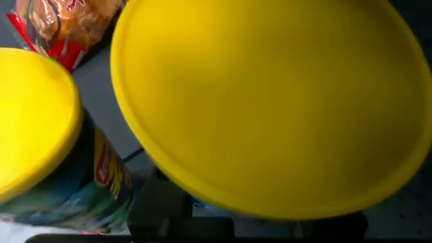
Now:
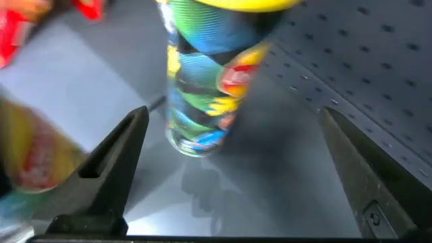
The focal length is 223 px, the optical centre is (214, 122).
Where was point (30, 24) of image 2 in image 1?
[83, 52]
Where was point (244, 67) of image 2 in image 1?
moved
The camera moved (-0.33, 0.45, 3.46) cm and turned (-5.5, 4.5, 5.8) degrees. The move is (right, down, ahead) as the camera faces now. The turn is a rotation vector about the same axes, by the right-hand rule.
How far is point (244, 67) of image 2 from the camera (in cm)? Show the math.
Same point in image 1: it moved, so can't triangulate
Depth ≈ 11.4 cm
